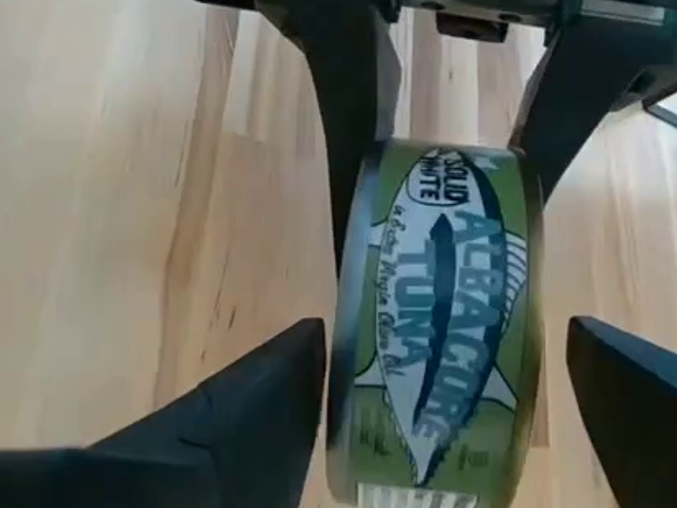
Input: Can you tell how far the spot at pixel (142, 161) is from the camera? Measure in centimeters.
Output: It's roughly 20.1 cm from the lens.
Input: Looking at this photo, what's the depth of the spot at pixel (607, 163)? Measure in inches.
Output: I'd say 13.0 in.
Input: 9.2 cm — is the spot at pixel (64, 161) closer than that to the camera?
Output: No
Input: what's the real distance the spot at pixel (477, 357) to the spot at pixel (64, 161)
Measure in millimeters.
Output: approx 161 mm
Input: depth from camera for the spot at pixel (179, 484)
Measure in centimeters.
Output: Roughly 5.3 cm.
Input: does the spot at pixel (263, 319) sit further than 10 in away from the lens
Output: No
